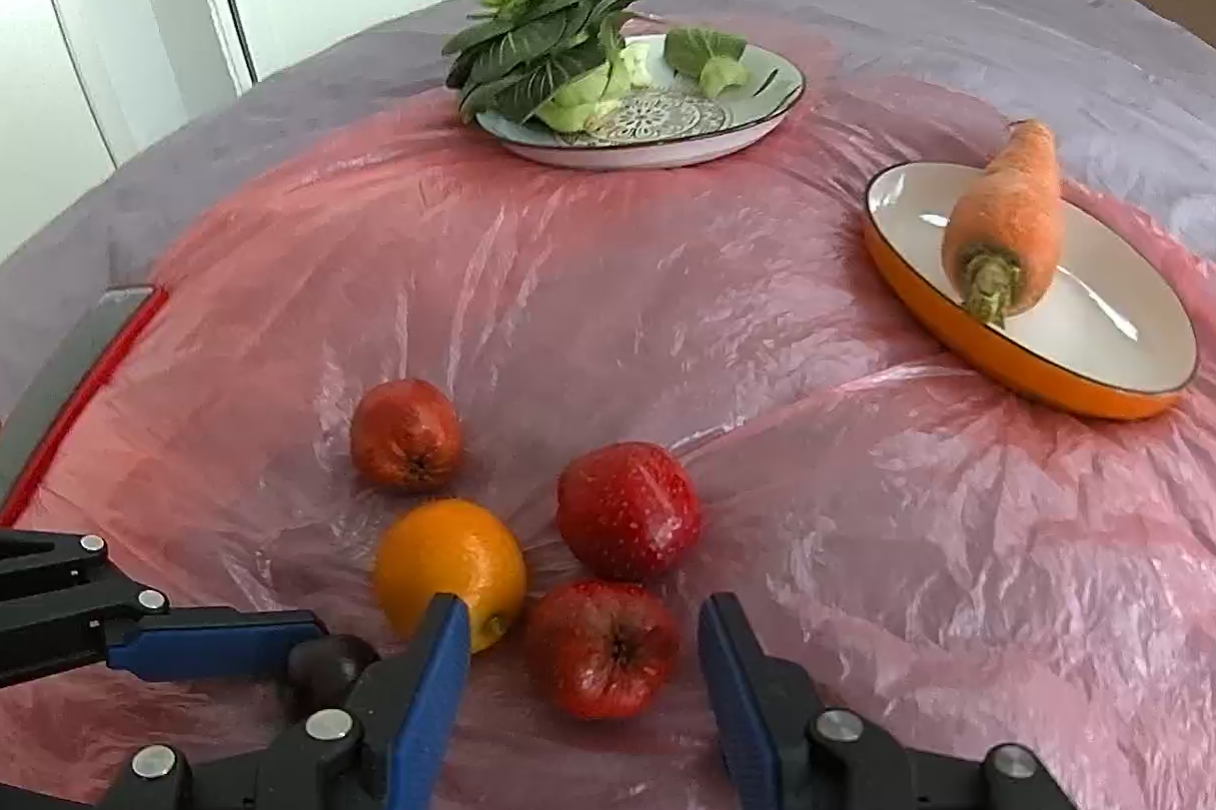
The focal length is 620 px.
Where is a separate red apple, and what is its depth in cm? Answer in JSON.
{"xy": [599, 641], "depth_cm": 12.2}
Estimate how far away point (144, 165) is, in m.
0.384
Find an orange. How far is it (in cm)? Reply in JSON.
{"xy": [449, 546], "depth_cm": 13.8}
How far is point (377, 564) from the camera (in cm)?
14.4
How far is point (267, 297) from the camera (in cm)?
21.7
